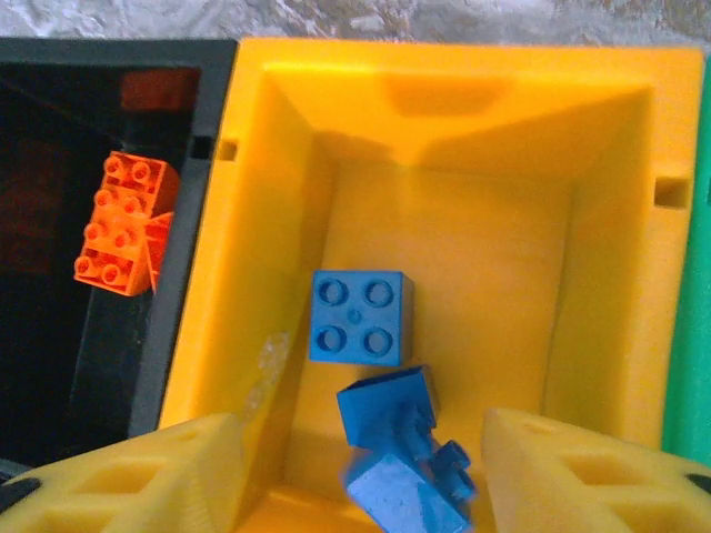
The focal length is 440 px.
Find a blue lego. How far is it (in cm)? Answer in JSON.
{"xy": [361, 308], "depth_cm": 14.6}
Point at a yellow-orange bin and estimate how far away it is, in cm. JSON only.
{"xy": [519, 178], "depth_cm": 17.3}
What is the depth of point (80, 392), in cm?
21.8
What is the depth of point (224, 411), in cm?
13.1
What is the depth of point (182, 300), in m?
0.12
